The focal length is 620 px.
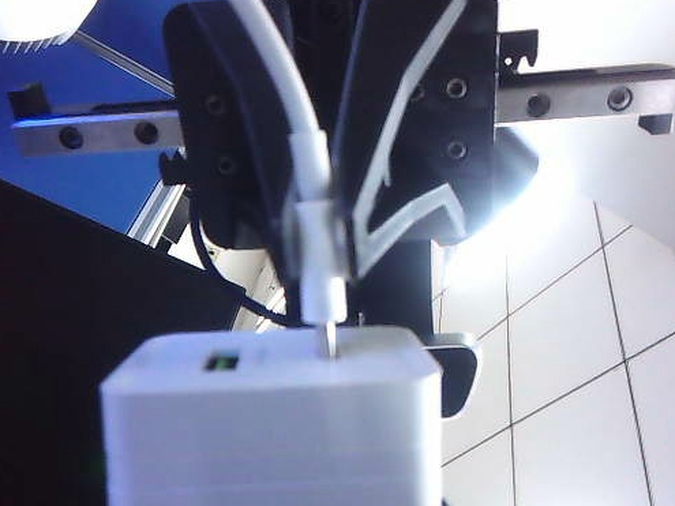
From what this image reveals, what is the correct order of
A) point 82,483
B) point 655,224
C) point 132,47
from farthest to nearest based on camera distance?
point 655,224
point 132,47
point 82,483

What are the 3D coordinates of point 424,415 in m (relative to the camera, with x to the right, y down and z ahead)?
(0.011, 0.021, 0.079)

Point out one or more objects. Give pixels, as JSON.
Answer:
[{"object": "Type-C charging cable", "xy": [315, 232]}]

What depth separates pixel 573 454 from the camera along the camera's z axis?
2344 mm

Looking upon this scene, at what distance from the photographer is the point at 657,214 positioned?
103.67 inches

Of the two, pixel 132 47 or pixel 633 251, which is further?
pixel 633 251

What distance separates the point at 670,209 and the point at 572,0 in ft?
3.123

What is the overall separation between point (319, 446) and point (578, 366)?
2735 mm

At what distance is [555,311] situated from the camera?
2.897m

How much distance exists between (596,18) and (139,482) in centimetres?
267.6

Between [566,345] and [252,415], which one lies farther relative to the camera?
[566,345]

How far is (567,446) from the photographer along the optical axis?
2384 mm

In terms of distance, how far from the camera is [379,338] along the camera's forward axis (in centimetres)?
9.5

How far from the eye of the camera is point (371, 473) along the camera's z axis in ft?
0.256

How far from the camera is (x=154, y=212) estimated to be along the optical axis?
2.433ft

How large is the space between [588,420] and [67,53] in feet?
7.377

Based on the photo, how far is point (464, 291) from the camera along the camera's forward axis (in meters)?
3.703

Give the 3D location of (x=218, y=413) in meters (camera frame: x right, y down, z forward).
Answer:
(-0.015, 0.020, 0.076)
